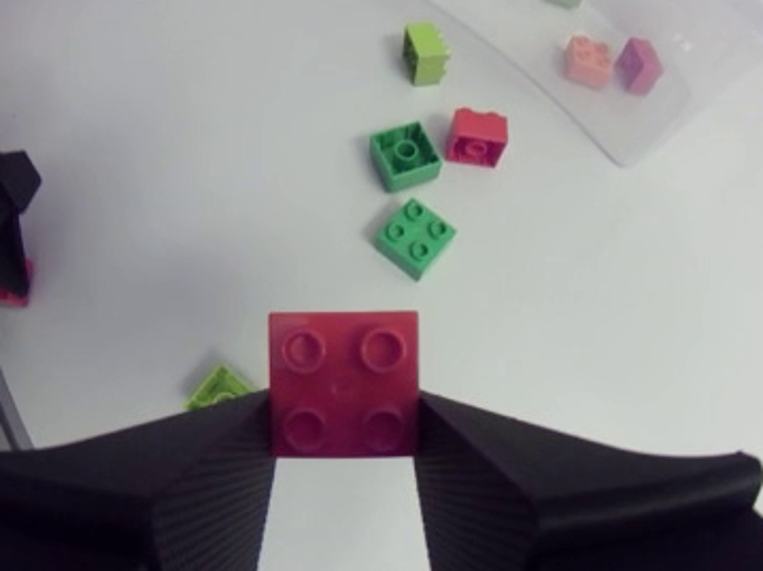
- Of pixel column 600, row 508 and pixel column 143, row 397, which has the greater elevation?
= pixel column 600, row 508
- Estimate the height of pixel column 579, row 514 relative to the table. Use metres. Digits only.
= 0.214
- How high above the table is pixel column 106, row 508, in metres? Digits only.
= 0.216
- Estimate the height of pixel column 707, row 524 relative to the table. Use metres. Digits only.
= 0.213
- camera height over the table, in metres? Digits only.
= 0.257
